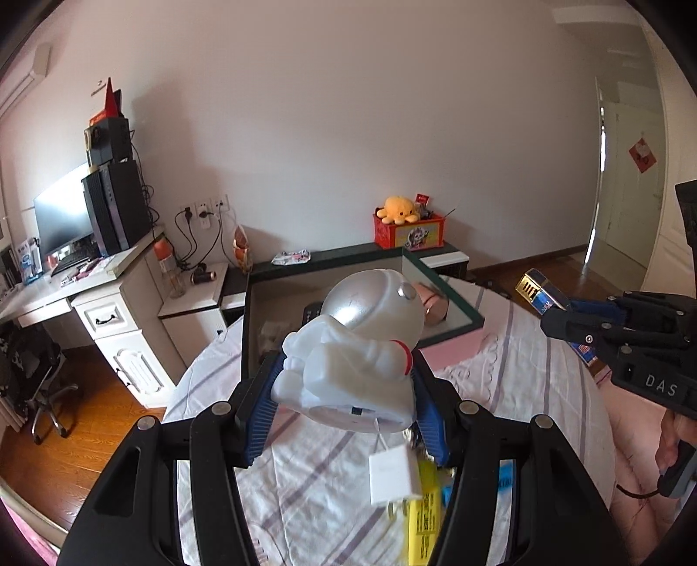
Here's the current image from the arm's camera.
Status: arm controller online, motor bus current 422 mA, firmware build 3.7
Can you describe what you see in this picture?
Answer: A black gripper with blue pads is around a white figure with a rounded silver top, above a striped cloth with an open box and small items on it, in a room with a computer desk, a wall and a doorway, while a second gripper at the right is near a small box.
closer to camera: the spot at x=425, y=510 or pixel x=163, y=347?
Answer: spot at x=425, y=510
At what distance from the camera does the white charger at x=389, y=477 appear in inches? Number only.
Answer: 6.9
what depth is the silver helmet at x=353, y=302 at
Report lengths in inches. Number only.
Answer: 3.8
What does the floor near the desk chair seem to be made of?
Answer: Wood
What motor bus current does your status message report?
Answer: 422 mA
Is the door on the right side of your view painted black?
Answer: No, it's white.
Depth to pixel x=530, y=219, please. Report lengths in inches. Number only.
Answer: 67.0
